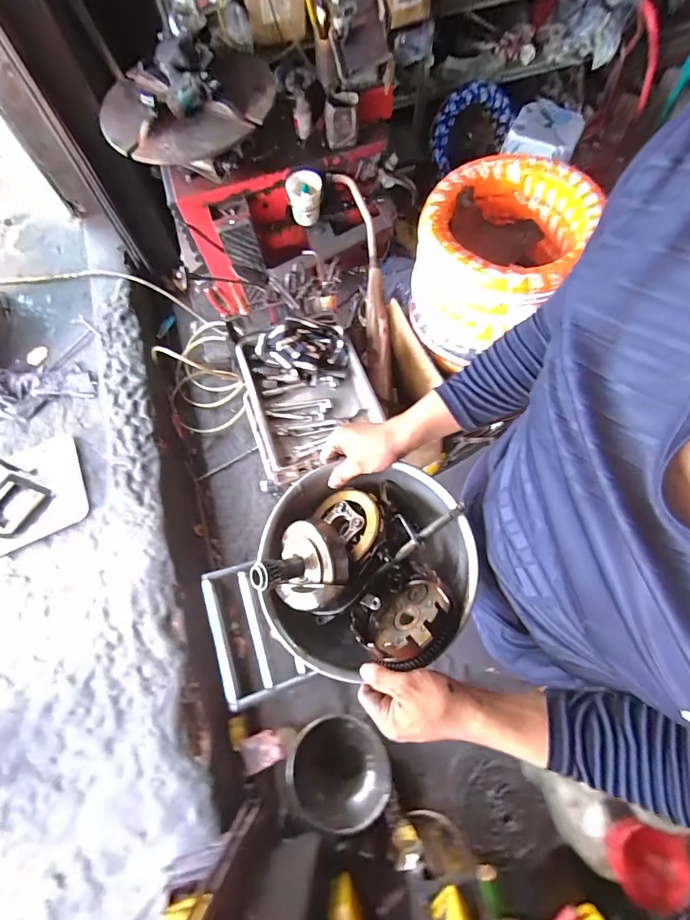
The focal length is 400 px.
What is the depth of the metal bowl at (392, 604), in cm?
49.1
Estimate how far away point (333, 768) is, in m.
1.13
